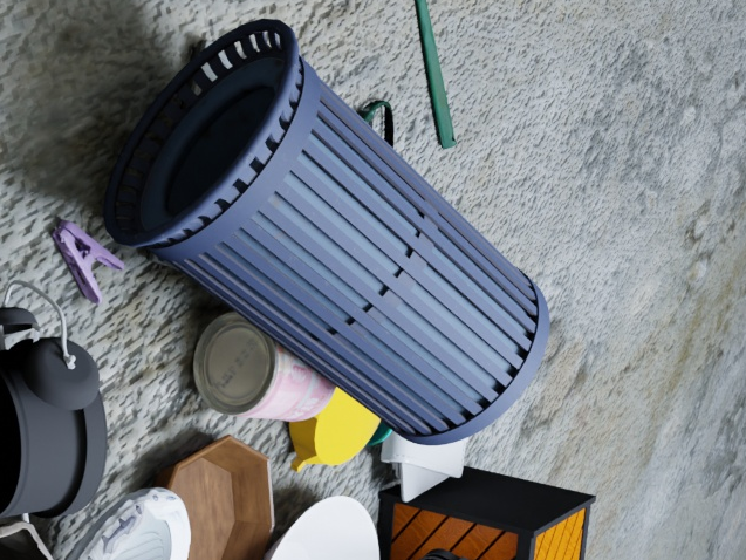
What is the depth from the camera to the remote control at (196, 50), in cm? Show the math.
Edge pixels: (193, 42), (165, 268)
Actual span across the view ~ 13.6 cm
Apparent span = sqrt((193 - 165)**2 + (268 - 42)**2) = 228 px
Focal length ~ 1070 px
Depth = focal length * actual span / apparent span = 1070 * 13.6 / 228 = 63.8 cm
